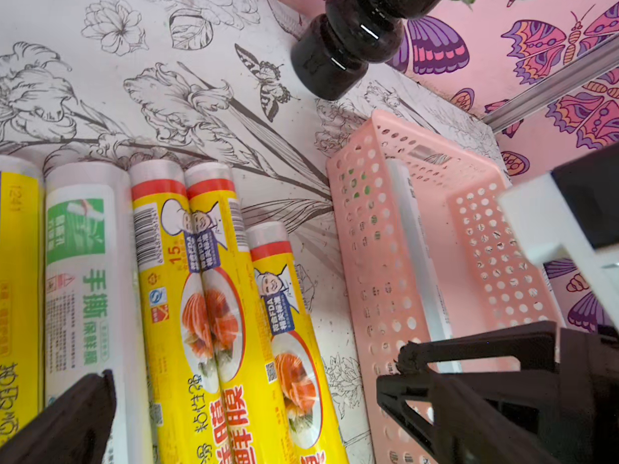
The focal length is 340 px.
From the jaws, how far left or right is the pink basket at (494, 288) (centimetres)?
27.7 cm right
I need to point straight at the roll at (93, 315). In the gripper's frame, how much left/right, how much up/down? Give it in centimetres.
9.2 cm left, 3.8 cm down
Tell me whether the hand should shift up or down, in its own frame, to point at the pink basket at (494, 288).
down
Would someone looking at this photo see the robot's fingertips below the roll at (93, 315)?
yes
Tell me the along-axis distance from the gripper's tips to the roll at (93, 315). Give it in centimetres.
6.8 cm
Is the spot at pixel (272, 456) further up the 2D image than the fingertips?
no
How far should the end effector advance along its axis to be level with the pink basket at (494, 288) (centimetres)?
26.8 cm
